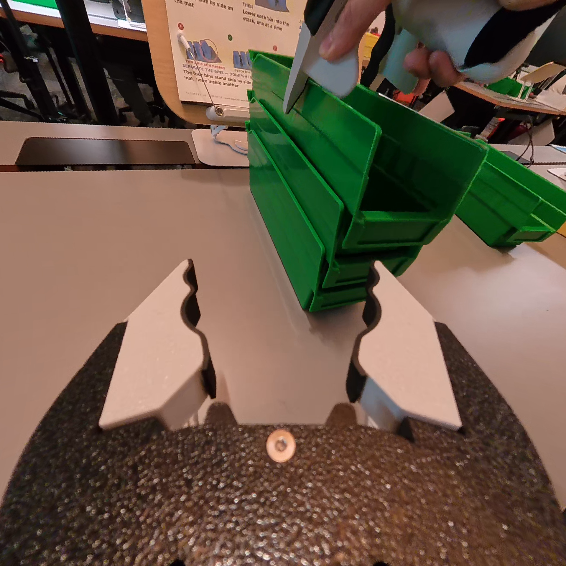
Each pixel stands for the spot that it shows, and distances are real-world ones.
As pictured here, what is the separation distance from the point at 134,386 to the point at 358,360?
65 millimetres

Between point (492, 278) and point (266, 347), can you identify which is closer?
point (266, 347)

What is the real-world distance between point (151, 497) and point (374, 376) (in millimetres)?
57

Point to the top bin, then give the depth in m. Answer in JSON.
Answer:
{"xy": [345, 159], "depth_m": 0.165}

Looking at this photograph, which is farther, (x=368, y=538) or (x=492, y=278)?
(x=492, y=278)

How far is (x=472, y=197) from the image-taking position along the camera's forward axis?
1.530ft

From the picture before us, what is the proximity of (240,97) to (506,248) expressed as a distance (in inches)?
21.43

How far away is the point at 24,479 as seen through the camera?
0.05m

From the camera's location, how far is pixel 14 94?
5.765 feet

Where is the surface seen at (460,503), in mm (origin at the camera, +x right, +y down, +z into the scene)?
(32, 39, 43)

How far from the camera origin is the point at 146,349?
7.6 centimetres

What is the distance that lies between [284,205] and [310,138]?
7.4 centimetres

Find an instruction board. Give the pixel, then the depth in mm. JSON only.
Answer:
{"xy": [220, 45], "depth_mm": 330}

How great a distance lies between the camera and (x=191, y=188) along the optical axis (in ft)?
1.29

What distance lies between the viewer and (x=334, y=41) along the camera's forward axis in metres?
0.17

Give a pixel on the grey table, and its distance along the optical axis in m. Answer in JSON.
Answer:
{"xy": [123, 245], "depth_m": 0.293}

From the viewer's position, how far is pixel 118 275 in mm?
265

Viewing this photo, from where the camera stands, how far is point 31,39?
236.2cm

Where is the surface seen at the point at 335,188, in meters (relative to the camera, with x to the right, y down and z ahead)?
(0.040, -0.071, 0.180)

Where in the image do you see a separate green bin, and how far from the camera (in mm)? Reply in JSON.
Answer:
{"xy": [504, 207], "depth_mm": 414}

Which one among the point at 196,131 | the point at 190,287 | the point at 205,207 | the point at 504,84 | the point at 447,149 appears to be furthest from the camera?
the point at 504,84
